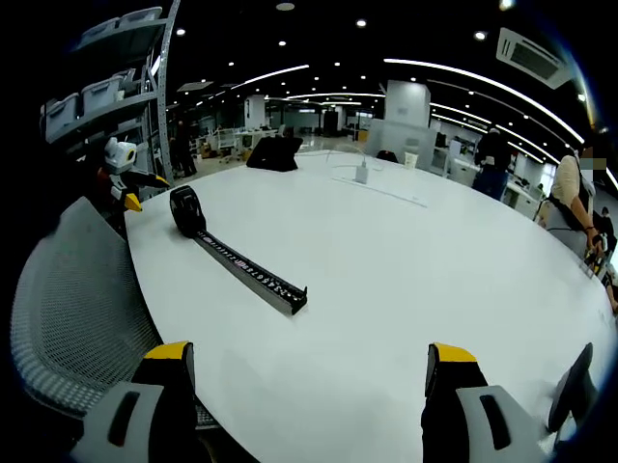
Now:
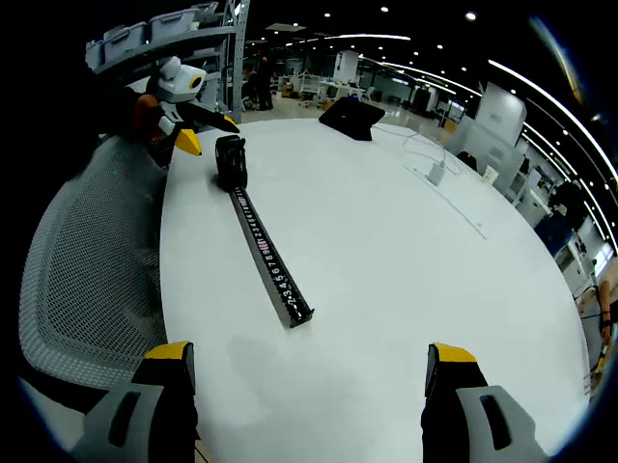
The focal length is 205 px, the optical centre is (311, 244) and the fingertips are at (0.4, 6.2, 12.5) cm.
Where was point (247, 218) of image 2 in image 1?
[217, 250]
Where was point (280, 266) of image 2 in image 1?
[262, 272]
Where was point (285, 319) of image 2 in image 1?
[284, 308]
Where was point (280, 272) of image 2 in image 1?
[264, 276]
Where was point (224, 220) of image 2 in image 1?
[195, 257]
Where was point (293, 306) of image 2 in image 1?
[286, 295]
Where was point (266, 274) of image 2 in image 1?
[251, 282]
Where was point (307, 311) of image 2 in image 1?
[300, 294]
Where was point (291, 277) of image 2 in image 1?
[275, 276]
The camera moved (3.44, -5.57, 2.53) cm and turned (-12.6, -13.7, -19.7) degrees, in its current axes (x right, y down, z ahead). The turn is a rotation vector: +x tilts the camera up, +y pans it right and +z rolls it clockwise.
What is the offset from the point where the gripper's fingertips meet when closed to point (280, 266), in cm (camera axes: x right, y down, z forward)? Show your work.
Same point in image 1: (262, 272)
Lens distortion: small
Without the rotation = (262, 272) rotated by (12.6, 13.7, 19.7) degrees = (312, 218)
Parallax in y = 218 - 266 = -48 px
Pixels from centre = 218 - 244 = -26 px
Depth = (focal length * move down - pixels from centre * move ahead) / parallax = (205 * (-5.57) - (-26) * 2.53) / (-48) = (-1141.85 - (-65.78)) / (-48) = -1076.07 / (-48) = 22.4 cm
Right of the camera = (x - centre x) * depth / focal length = (280 - 311) * 22.4 / 205 = -3.4 cm
Down from the camera = (y - centre y) * depth / focal length = (266 - 244) * 22.4 / 205 = 2.4 cm
From the fingertips = (right, down, depth) - fingertips = (-3.4, 2.4, 22.4) - (0.4, 6.2, 12.5) = (-3.8, -3.8, 9.9) cm
Between the fingers? no
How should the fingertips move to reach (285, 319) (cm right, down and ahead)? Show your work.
Same point in image 1: (284, 308)
Lens distortion: small
Without the rotation = (284, 308) rotated by (12.6, 13.7, 19.7) degrees = (321, 257)
Parallax in y = 257 - 319 = -62 px
Pixels from centre = 257 - 244 = 13 px
Depth = (focal length * move down - pixels from centre * move ahead) / parallax = (205 * (-5.57) - 13 * 2.53) / (-62) = (-1141.85 - 32.89) / (-62) = -1174.74 / (-62) = 18.9 cm
Right of the camera: about -2.5 cm
Down from the camera: about 7.3 cm
From the fingertips = (right, down, depth) - fingertips = (-2.5, 7.3, 18.9) - (0.4, 6.2, 12.5) = (-2.9, 1.1, 6.4) cm
Between the fingers? no
